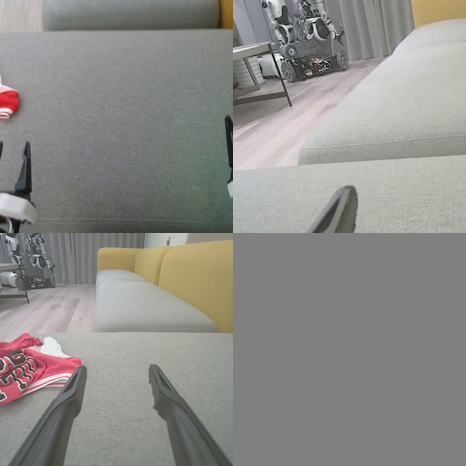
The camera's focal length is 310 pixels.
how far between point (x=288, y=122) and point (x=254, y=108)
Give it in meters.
0.74
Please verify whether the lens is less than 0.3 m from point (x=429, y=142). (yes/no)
No
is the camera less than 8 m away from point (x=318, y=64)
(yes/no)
Yes
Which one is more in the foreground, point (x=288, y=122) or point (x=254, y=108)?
point (x=288, y=122)
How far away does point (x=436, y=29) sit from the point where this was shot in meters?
2.24
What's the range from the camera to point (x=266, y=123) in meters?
2.28
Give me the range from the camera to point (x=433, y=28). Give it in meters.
2.35
